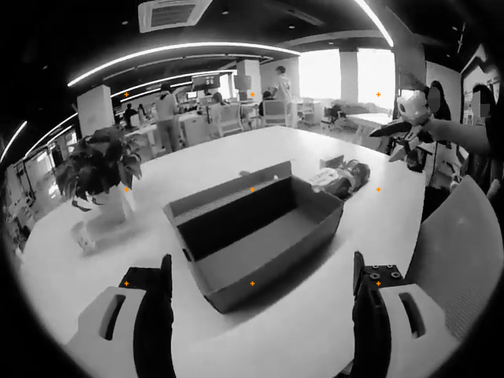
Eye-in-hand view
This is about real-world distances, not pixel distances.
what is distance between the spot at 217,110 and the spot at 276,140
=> 214.3 cm.
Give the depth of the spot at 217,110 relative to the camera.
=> 266.6 cm.
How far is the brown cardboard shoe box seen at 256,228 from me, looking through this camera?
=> 37.7 cm.
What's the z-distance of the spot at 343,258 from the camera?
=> 28.0 cm.
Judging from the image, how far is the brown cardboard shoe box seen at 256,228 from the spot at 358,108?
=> 490.0 cm.
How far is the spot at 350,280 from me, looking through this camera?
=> 23.2 cm.
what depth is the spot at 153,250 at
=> 31.8 cm.
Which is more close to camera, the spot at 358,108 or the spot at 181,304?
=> The spot at 181,304.
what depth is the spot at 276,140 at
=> 96.6 cm.
